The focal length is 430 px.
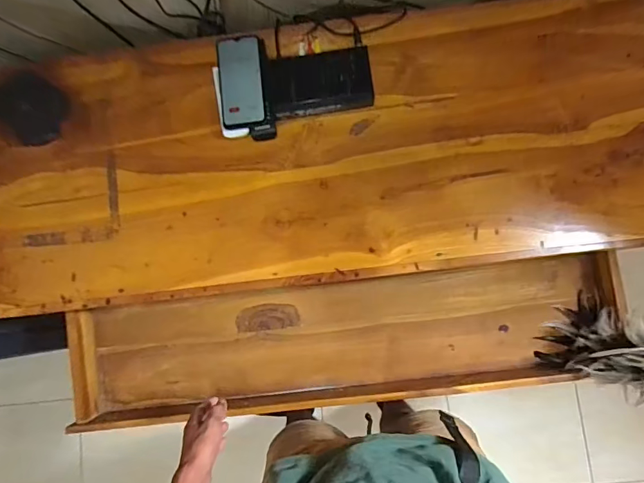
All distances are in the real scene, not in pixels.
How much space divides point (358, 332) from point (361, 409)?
60.3 cm

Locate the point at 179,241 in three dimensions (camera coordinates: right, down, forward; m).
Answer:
(-0.244, 0.000, 0.733)

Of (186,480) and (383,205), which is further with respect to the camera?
(383,205)

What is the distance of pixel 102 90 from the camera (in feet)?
2.447

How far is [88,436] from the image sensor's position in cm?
148.3

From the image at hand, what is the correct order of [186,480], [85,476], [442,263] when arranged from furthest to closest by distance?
1. [85,476]
2. [442,263]
3. [186,480]

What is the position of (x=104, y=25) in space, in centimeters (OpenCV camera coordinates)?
(-39.1, -38.9, 77.3)

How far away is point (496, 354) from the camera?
0.821 meters

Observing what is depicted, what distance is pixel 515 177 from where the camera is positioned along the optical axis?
2.300 ft

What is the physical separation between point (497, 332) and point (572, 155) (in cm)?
34.3

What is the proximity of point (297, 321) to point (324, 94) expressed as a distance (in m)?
0.424

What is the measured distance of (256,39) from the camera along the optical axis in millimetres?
719

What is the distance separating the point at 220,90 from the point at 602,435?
151.0cm

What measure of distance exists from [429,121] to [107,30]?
61.0 cm

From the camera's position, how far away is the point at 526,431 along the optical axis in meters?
1.379

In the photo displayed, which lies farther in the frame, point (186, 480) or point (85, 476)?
point (85, 476)

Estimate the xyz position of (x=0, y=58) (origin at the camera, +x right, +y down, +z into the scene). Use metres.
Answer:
(-0.629, -0.359, 0.840)

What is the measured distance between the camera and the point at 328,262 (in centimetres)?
71.8

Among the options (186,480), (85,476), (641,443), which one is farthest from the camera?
(85,476)

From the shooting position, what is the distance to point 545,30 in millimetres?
725

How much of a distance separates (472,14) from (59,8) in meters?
0.709

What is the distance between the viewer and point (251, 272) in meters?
0.724
